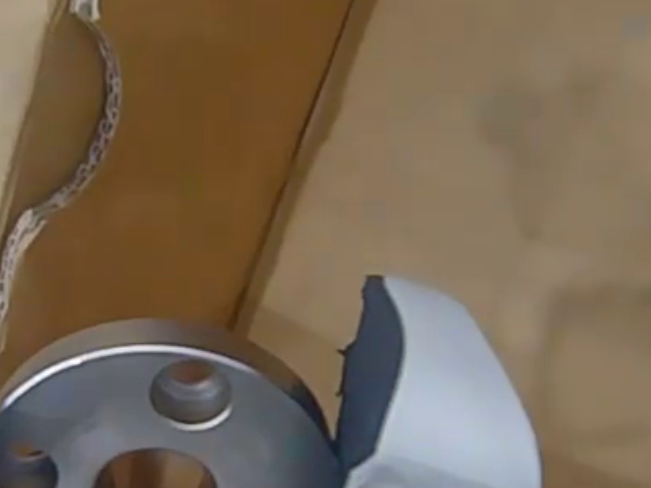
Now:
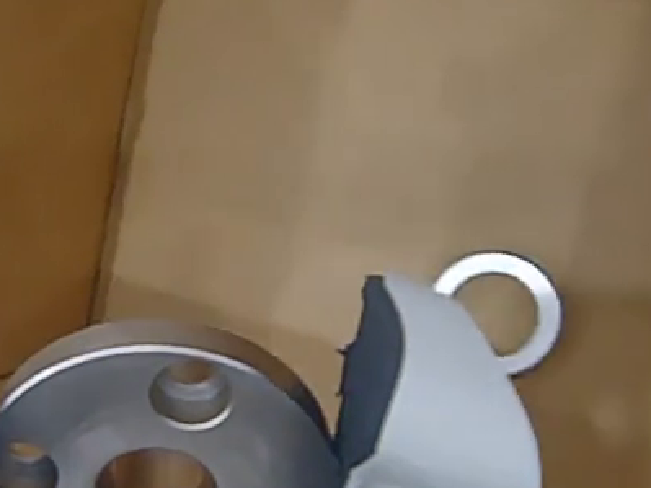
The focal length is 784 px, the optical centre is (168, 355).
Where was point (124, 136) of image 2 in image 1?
[304, 133]
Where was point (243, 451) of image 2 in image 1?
moved
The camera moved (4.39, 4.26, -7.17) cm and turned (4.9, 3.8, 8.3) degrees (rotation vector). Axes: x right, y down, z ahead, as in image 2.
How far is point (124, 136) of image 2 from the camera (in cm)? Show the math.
In image 1: (304, 133)
Lens distortion: small
With the camera's turn undone = (304, 133) rotated by (-4.9, -3.8, -8.3) degrees = (221, 192)
Disparity in x = 221 - 124 = 97 px
Pixels from centre = 221 - 168 = 53 px
Depth = (focal length · move right - pixels from centre · move ahead) / disparity = (784 · 4.39 - 53 · (-7.17)) / 97 = (3441.76 - (-380.01)) / 97 = 3821.77 / 97 = 39.4 cm
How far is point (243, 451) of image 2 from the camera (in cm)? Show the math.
In image 1: it moved, so can't triangulate
Depth by eye ≈ 10.7 cm
